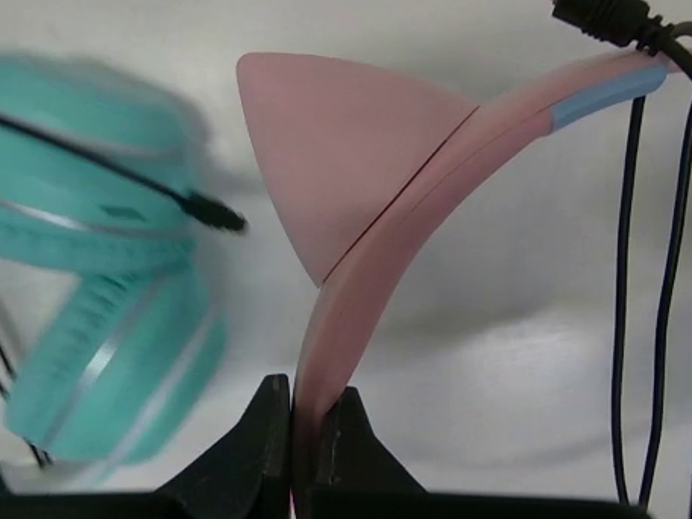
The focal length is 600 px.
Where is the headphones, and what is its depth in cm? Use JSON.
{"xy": [40, 143], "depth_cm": 15.4}
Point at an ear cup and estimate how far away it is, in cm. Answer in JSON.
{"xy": [117, 371], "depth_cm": 17.9}
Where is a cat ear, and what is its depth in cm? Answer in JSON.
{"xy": [343, 131], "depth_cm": 11.5}
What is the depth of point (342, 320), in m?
0.117
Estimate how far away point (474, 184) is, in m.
0.111
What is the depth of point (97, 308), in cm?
17.4
